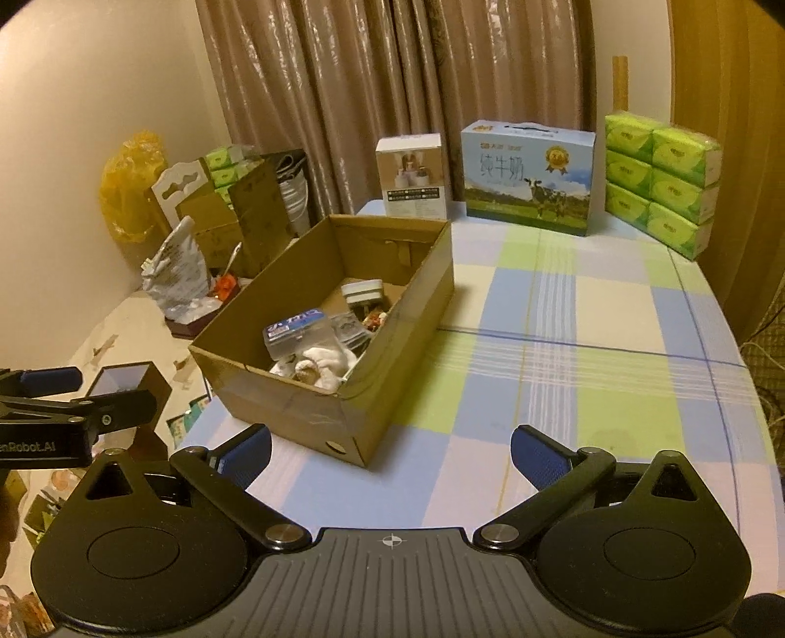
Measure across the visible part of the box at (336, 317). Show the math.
True span ≈ 25.0 cm
Opposite edges: (256, 277), (420, 359)
Span in the image = √((420 - 256)² + (359 - 277)²) = 183 px
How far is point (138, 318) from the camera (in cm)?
125.7
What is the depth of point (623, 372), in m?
0.42
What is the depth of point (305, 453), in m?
0.41
